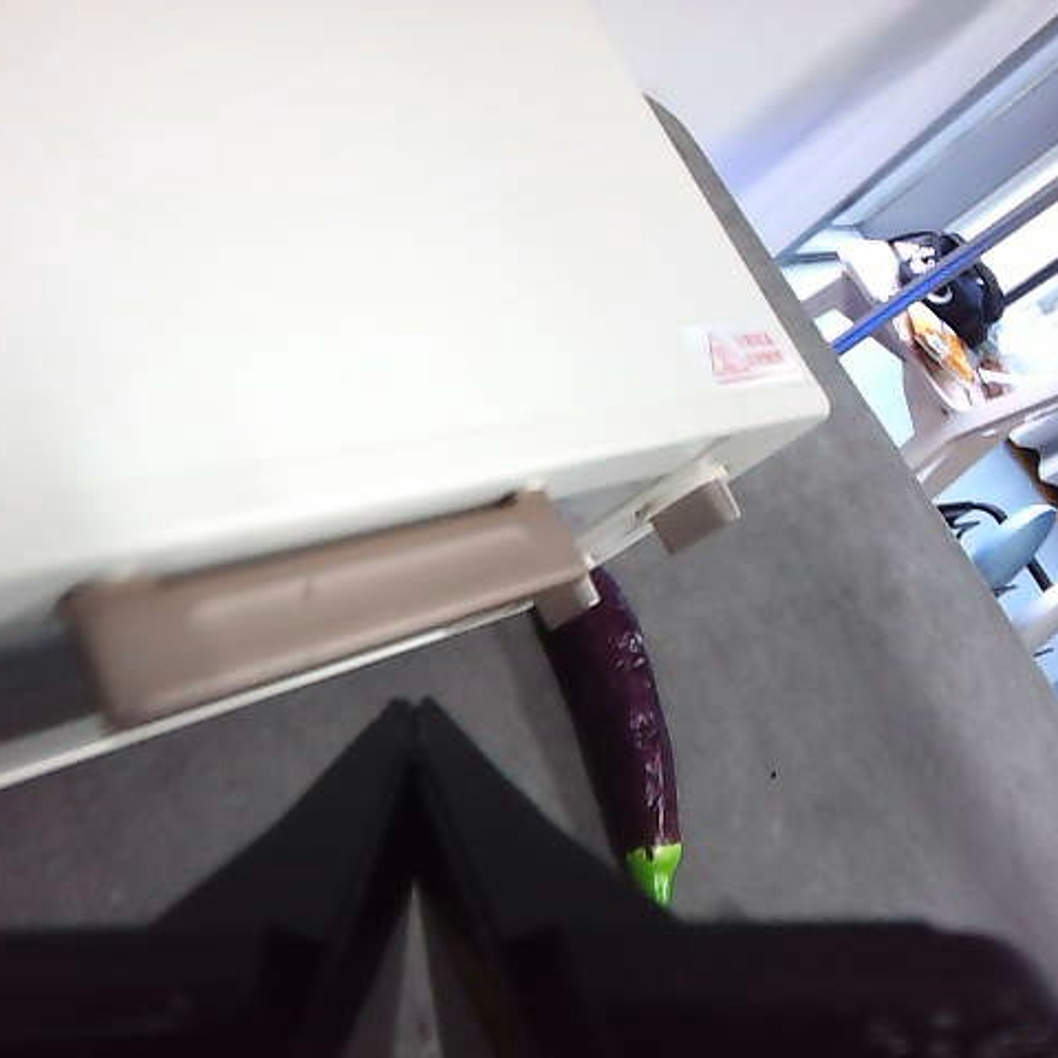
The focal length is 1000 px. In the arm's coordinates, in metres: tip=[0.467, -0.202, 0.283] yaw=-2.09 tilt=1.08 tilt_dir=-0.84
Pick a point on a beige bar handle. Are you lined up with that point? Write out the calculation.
Beige bar handle: at (318, 602)
Spot straight below the gripper: (240, 895)
Offset right in the image ≈ 0.013 m
Offset up in the image ≈ 0.065 m
Image right, in the arm's axes = (cos(yaw), sin(yaw)) = (cos(-2.09), sin(-2.09)) = (-0.496, -0.868)
Image up, in the arm's axes = (-sin(yaw), cos(yaw)) = (0.868, -0.496)
Move = offset right × image right + offset up × image up = 0.013 × (-0.496, -0.868) + 0.065 × (0.868, -0.496) = (0.050, -0.044) m
Goal = tip + move = (0.467, -0.202) + (0.050, -0.044) = (0.517, -0.246) m
Distance to move = √(0.050² + (-0.044)²) = 0.067 m
Lined up (within 0.02 m)? 0.067 ≥ 0.02, so no
